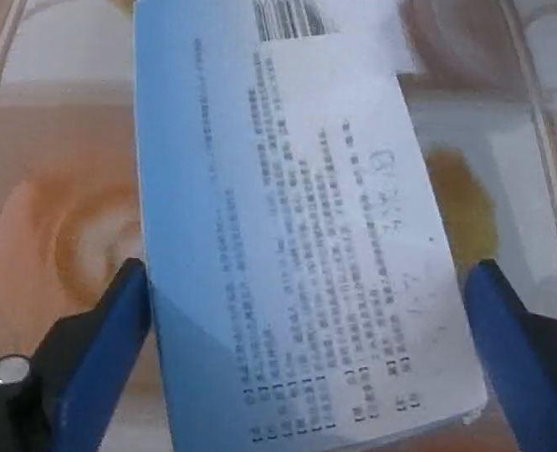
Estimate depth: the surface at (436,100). About 16.6 centimetres.
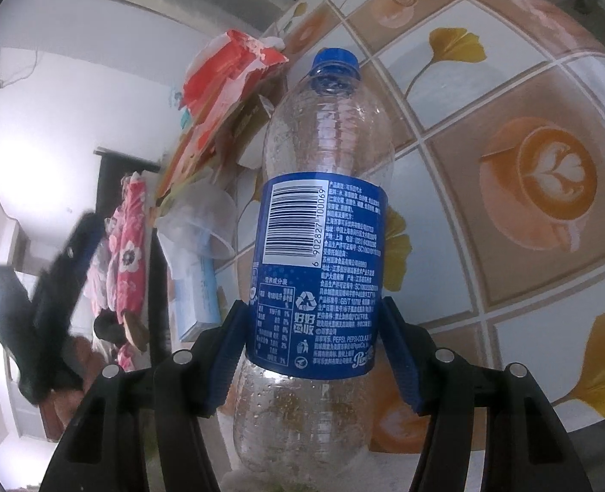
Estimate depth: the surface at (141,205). About 195.8 centimetres.
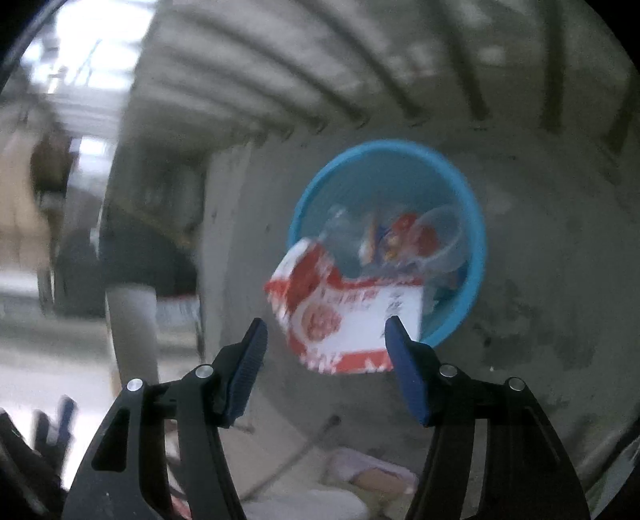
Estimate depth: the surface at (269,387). About 64.5 centimetres.
